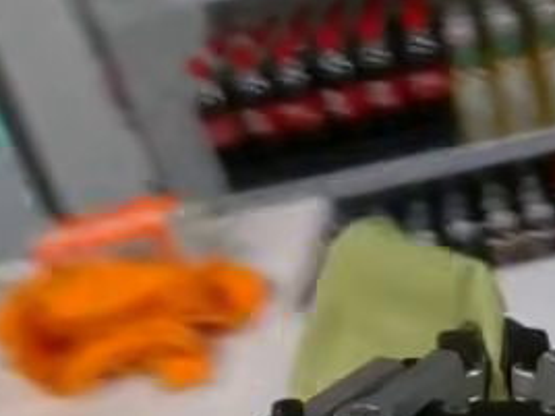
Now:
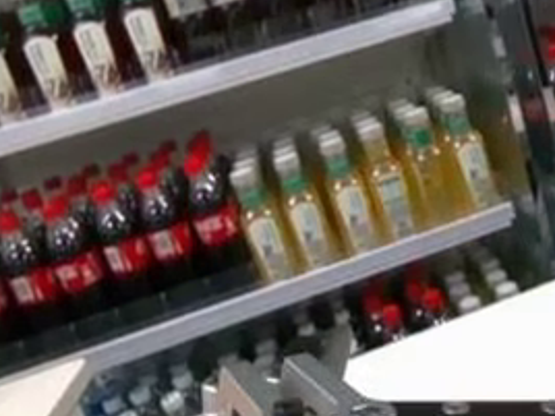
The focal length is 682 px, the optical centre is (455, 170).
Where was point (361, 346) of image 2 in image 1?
[550, 211]
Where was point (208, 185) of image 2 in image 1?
[421, 39]
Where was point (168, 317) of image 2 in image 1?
[379, 162]
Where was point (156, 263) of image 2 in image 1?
[373, 110]
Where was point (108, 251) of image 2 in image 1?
[328, 93]
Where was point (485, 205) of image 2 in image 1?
out of view
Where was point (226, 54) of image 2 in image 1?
out of view
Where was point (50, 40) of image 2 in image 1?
out of view
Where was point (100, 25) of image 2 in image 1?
out of view
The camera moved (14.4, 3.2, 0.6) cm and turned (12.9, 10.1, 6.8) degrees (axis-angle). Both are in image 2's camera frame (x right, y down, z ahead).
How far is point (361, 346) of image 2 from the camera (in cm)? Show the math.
In image 1: (550, 211)
Lens distortion: small
Without the rotation = (550, 211) rotated by (-12.9, -10.1, -6.8) degrees = (444, 364)
Disparity in x = 444 − 361 = 83 px
Pixels from centre = 444 − 455 = -11 px
Depth = (focal length × move right − pixels from centre × move ahead) ÷ disparity = (682 × 14.4 − (-11) × 0.6) ÷ 83 = (9820.8 − (-6.6)) ÷ 83 = 9827.4 ÷ 83 = 118.4 cm
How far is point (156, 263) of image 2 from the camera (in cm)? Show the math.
In image 1: (373, 110)
Lens distortion: small
Without the rotation = (373, 110) rotated by (-12.9, -10.1, -6.8) degrees = (248, 283)
Disparity in x = 248 − 156 = 92 px
Pixels from centre = 248 − 455 = -207 px
Depth = (focal length × move right − pixels from centre × move ahead) ÷ disparity = (682 × 14.4 − (-207) × 0.6) ÷ 92 = (9820.8 − (-124.2)) ÷ 92 = 9945 ÷ 92 = 108.1 cm
